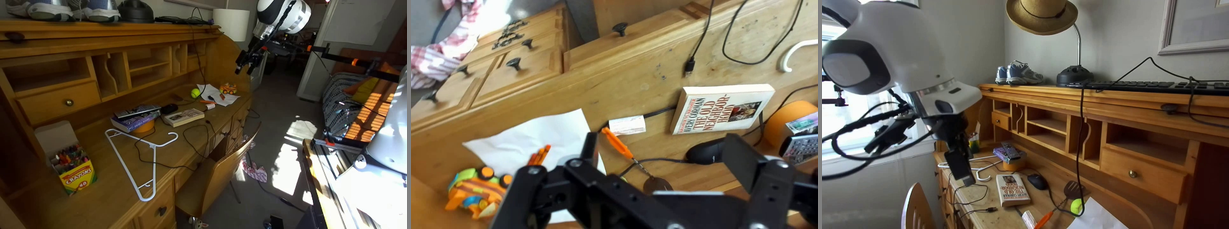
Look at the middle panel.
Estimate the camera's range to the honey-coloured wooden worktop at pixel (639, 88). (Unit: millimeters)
The camera is 411 mm from the honey-coloured wooden worktop at pixel (639, 88).
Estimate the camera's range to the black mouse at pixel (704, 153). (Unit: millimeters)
The camera is 516 mm from the black mouse at pixel (704, 153).
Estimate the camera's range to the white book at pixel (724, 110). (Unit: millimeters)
The camera is 443 mm from the white book at pixel (724, 110).
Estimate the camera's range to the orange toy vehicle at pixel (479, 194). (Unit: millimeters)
The camera is 444 mm from the orange toy vehicle at pixel (479, 194).
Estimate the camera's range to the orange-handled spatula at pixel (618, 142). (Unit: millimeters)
The camera is 456 mm from the orange-handled spatula at pixel (618, 142).
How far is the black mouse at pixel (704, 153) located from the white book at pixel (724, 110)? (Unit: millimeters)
Best guess: 119 mm.
